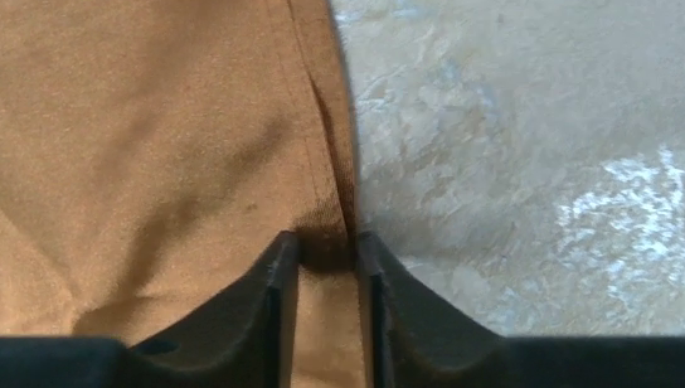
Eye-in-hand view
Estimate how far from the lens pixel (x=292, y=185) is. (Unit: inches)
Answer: Approximately 6in.
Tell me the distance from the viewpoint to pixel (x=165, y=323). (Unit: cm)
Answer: Maybe 17cm.
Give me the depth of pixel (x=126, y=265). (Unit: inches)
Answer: Around 7in.
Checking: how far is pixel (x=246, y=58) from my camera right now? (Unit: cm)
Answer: Close to 14cm.
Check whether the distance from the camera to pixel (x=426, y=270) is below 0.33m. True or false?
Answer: True.
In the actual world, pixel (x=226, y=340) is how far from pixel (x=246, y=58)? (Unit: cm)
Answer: Roughly 9cm.
